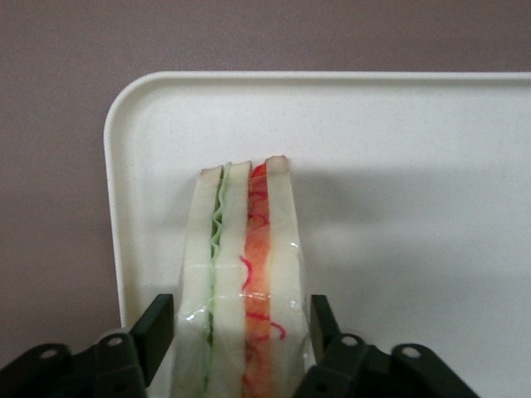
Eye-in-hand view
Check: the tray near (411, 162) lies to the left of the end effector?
No
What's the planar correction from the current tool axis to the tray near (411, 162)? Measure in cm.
Right: 9.0 cm and up: 7.2 cm
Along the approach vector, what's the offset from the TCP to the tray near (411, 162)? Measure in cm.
2.1 cm
